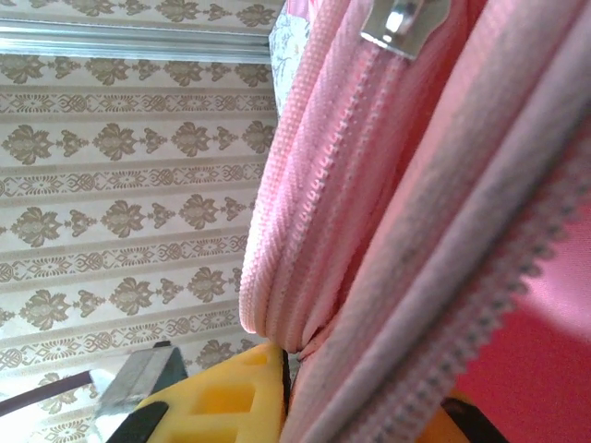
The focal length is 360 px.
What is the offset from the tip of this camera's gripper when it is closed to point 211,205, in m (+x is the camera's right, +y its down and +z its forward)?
(-0.171, -0.066, 0.609)

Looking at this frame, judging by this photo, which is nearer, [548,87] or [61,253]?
[548,87]

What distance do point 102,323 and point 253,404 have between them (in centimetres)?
67.3

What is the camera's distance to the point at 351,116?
0.06 meters

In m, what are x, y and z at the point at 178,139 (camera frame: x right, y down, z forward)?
(-0.229, -0.156, 0.688)

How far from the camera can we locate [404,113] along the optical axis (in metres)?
0.06

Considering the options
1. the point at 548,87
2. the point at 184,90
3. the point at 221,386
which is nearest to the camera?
the point at 548,87

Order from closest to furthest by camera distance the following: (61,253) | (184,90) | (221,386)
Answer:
(221,386), (61,253), (184,90)

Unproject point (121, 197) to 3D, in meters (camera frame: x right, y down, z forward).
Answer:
(-0.319, -0.044, 0.648)

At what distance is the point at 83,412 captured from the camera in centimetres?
60.3

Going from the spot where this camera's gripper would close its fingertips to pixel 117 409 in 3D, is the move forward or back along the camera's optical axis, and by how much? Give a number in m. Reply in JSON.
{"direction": "forward", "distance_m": 0.055}

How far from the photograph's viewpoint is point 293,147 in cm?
7.0

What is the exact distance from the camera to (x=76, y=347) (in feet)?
2.00

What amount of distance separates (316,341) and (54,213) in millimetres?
683

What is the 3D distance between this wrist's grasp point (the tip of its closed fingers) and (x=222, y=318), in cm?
63.9

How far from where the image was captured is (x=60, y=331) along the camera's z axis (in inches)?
23.73

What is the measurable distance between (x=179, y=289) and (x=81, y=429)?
0.28m

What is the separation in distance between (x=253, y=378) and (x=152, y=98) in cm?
71.0

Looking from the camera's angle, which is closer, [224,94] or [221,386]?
[221,386]

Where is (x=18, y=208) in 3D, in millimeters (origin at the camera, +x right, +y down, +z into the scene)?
(-467, -22, 595)

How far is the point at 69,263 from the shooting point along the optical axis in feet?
2.02

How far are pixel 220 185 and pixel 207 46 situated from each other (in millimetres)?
268

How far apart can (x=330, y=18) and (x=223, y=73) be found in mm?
726

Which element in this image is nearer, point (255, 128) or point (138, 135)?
point (138, 135)

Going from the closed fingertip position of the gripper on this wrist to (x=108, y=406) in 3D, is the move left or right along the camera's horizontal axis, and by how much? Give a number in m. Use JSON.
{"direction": "left", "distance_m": 0.081}

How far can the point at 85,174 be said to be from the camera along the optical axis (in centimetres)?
63.0

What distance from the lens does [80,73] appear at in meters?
0.64
